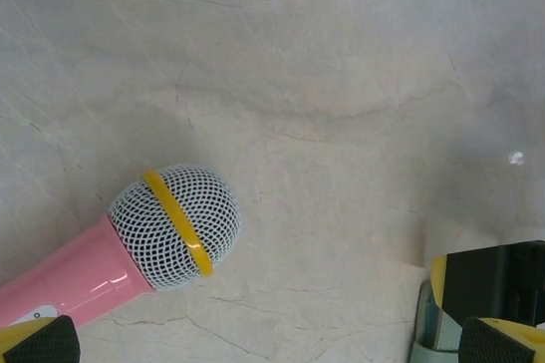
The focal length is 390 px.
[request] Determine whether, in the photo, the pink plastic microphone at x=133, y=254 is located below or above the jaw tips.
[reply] above
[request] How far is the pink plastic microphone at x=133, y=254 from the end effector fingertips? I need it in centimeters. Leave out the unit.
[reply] 7.5
